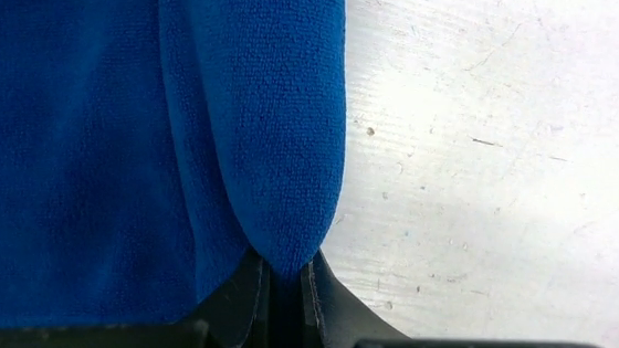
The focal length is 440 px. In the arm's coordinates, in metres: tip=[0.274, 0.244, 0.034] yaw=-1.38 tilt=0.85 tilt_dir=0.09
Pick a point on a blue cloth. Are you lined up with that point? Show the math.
Blue cloth: pixel (138, 113)
Where the gripper would land, going straight down: (281, 245)
Offset right in the picture ~ -0.051 m
Offset up in the picture ~ 0.048 m
Picture right, in the arm's axes = (cos(yaw), sin(yaw)) = (cos(-1.38), sin(-1.38)) = (0.190, -0.982)
Picture up, in the arm's axes = (-sin(yaw), cos(yaw)) = (0.982, 0.190)
Move = offset right * picture right + offset up * picture up = -0.051 * (0.190, -0.982) + 0.048 * (0.982, 0.190) = (0.037, 0.059) m
Target = tip + move = (0.274, 0.244) + (0.037, 0.059) = (0.311, 0.303) m
Length of the move = sqrt(0.037**2 + 0.059**2) = 0.070 m
Lined up (within 0.02 m)? 0.070 >= 0.02, so no
